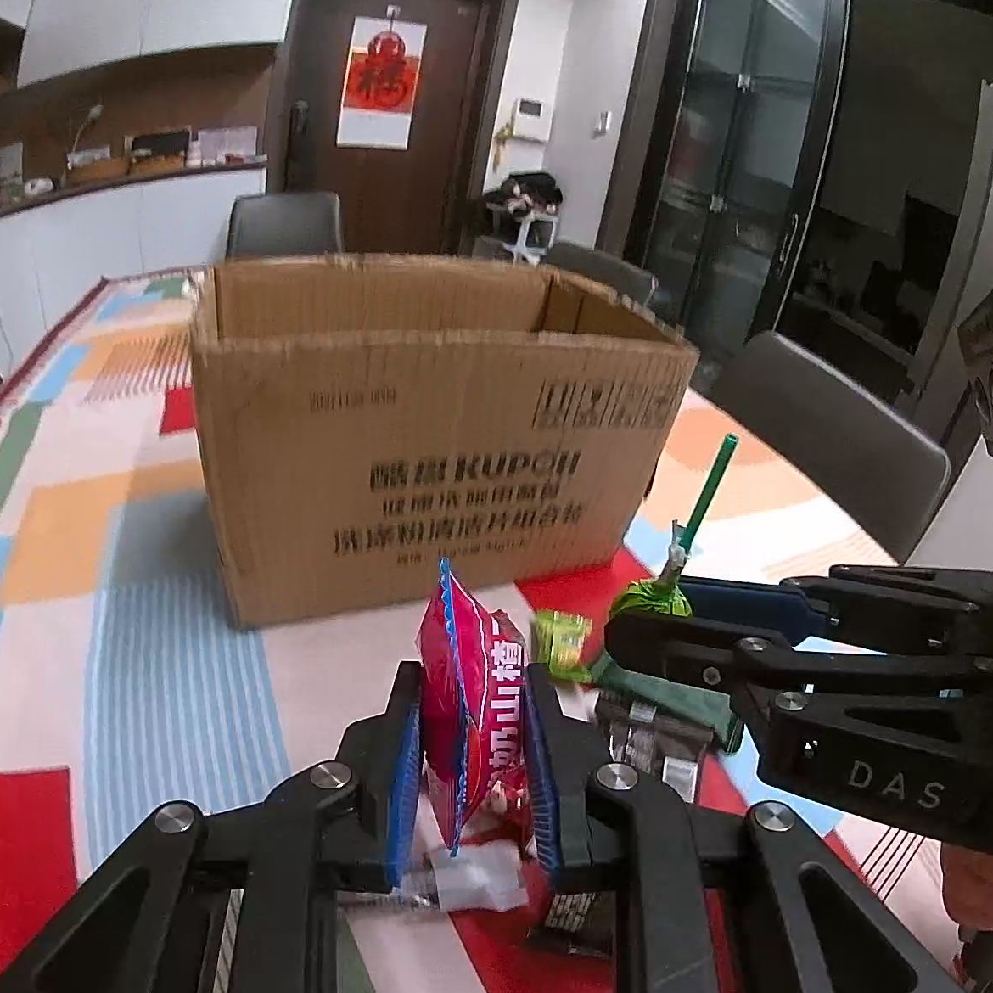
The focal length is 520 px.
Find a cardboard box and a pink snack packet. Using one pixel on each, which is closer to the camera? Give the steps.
Cardboard box: pixel (391, 415), depth ~ 19.4 cm
Pink snack packet: pixel (471, 649), depth ~ 10.1 cm
Depths: 10.1 < 19.4
Closer: pink snack packet
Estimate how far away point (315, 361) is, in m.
0.167
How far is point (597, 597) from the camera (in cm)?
30.7
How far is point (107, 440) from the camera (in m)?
0.357
